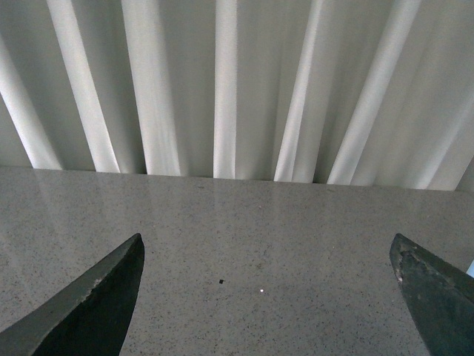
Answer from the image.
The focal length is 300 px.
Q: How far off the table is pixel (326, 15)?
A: It's 0.322 m up.
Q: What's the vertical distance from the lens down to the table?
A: It's 0.335 m up.
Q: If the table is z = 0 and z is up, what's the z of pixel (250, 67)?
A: It's 0.238 m up.
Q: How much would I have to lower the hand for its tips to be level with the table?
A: I'd estimate 0.264 m.
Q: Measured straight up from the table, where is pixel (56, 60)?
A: It's 0.239 m up.
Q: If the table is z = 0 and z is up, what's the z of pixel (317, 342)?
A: Its height is 0.000 m.
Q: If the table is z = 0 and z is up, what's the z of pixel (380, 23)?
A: It's 0.313 m up.
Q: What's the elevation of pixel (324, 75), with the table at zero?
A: Its height is 0.232 m.
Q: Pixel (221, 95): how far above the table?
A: Its height is 0.190 m.
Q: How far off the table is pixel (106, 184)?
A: Its height is 0.000 m.
